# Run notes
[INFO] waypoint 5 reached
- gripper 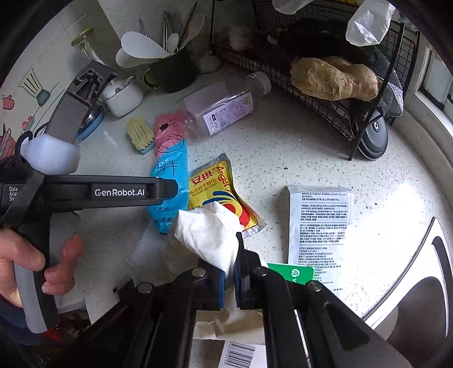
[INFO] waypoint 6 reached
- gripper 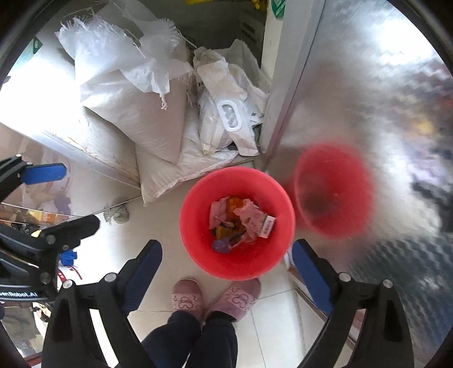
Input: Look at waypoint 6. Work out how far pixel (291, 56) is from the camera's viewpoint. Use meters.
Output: 0.129 meters from the camera.
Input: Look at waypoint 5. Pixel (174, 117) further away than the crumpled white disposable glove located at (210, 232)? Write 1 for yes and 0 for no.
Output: 1
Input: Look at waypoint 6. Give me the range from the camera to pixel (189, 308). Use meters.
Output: Its depth is about 0.464 meters.
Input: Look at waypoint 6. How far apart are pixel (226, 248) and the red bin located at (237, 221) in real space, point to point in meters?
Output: Roughly 0.091 meters in a straight line.
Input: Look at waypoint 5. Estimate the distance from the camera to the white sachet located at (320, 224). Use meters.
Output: Approximately 0.131 meters.
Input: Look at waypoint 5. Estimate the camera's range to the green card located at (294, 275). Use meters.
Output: The depth is 0.105 meters.
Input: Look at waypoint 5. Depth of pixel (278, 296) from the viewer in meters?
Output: Maybe 0.054 meters.
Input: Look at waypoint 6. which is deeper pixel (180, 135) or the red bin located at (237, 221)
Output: Probably the red bin located at (237, 221).
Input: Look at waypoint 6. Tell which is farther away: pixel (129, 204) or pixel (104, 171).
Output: My answer is pixel (129, 204).
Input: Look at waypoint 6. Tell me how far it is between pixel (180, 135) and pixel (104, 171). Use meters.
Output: They're about 0.204 meters apart.
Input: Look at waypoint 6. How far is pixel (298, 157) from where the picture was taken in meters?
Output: 0.245 meters or so.
